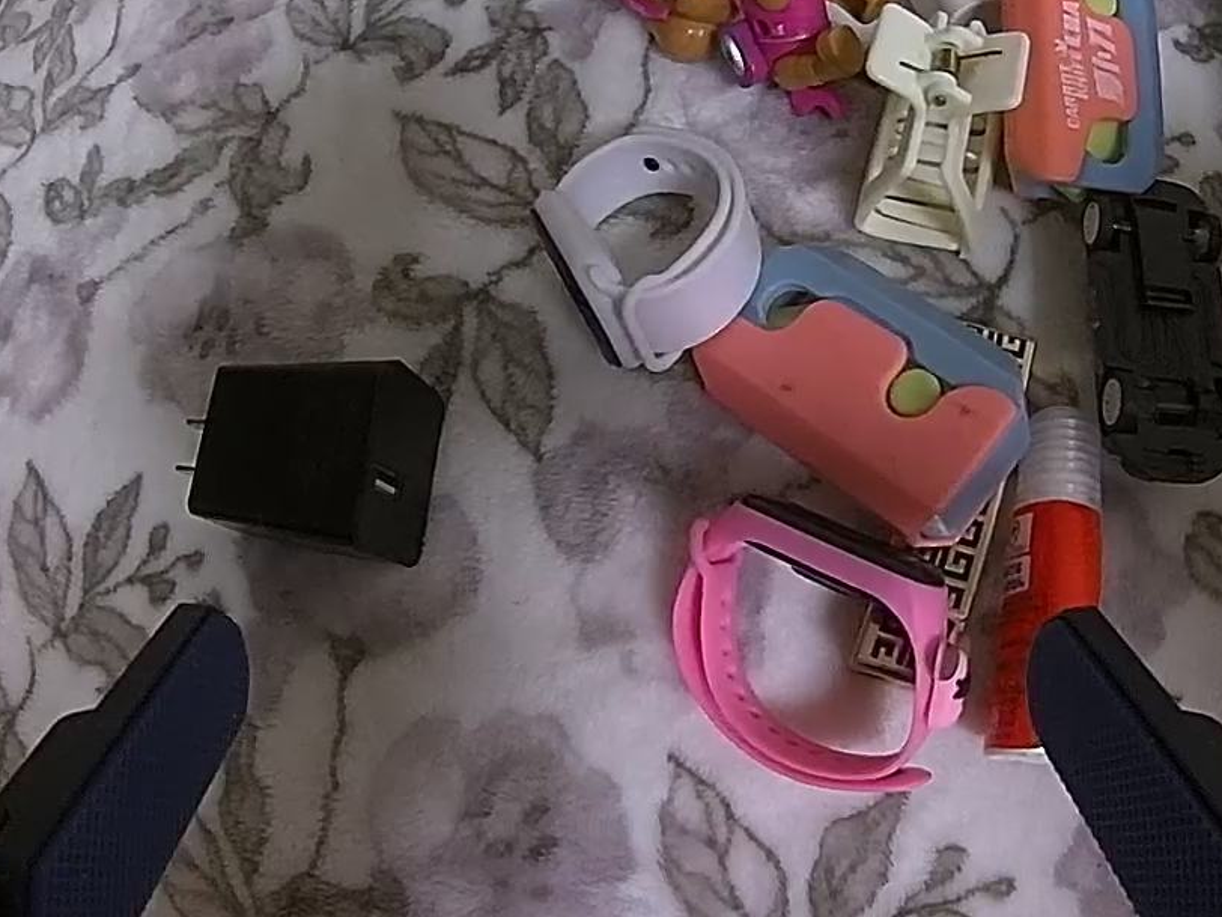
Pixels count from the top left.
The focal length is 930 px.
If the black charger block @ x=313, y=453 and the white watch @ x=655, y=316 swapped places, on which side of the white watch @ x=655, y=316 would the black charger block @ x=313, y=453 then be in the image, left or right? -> Right
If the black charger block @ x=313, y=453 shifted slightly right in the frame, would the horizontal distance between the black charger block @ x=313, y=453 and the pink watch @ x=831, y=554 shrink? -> Yes
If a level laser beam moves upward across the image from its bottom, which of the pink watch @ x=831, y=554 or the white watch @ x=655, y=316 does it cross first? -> The pink watch
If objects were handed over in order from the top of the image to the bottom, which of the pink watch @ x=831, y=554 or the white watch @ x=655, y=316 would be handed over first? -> The white watch
